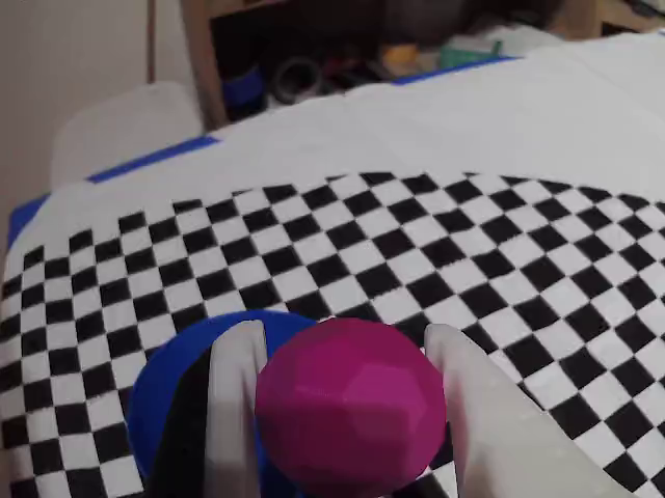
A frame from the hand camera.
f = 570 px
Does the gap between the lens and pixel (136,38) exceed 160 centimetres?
No.
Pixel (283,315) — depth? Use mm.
245 millimetres.
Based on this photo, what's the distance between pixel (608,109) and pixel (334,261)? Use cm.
28.3 centimetres.
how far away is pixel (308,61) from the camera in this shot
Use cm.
106.1 centimetres.
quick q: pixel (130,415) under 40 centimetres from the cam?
Yes.
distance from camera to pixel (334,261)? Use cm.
32.1 centimetres.
